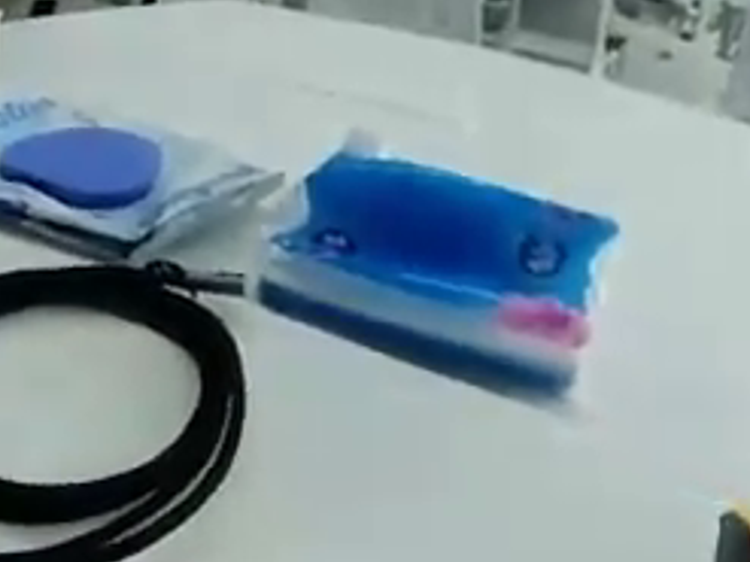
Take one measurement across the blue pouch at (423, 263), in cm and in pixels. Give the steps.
True size: about 12.7 cm
Edge pixels: (293, 224), (587, 313)
Size in pixels = sqrt((587 - 293)^2 + (313 - 224)^2) = 307 px
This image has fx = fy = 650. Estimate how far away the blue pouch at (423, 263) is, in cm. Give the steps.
Depth = focal length * true size / size in pixels = 650 * 12.7 / 307 = 26.9 cm
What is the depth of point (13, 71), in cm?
59.9
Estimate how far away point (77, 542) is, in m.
0.143
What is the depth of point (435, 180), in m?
0.260
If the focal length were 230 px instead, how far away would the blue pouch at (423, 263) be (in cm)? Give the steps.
Depth = focal length * true size / size in pixels = 230 * 12.7 / 307 = 9.5 cm
